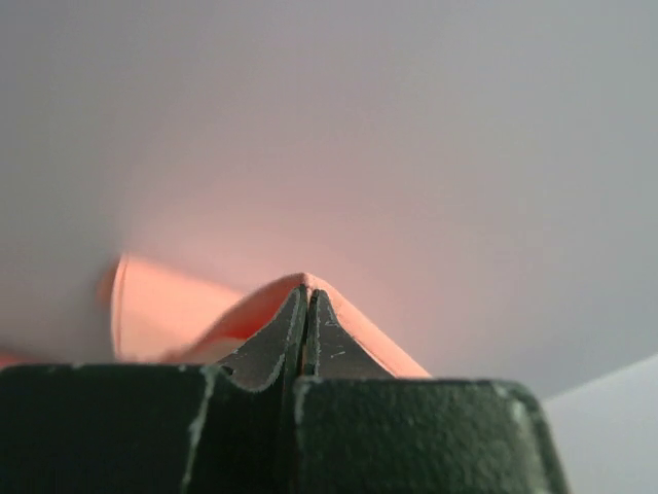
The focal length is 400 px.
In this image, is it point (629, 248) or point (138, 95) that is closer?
point (138, 95)

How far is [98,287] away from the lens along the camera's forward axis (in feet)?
1.385

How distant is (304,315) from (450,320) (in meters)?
0.515

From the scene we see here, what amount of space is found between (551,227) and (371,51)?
0.318m

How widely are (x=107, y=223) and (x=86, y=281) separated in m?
0.087

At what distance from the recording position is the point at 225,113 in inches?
12.16

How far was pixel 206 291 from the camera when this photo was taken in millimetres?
450

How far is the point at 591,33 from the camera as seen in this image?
12.15 inches

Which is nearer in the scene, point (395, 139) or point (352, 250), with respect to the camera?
point (395, 139)

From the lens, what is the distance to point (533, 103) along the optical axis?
0.346 metres

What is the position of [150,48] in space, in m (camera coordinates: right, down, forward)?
(-0.119, -0.135, 0.268)

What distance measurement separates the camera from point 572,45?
1.030 feet

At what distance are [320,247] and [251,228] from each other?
3.07 inches

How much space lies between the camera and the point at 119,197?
34.7 cm

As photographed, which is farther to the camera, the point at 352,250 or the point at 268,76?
the point at 352,250

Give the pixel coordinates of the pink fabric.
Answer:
(154, 309)

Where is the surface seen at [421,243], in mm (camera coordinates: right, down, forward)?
(105, -7, 454)

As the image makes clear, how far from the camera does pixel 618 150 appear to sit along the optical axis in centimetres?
40.2
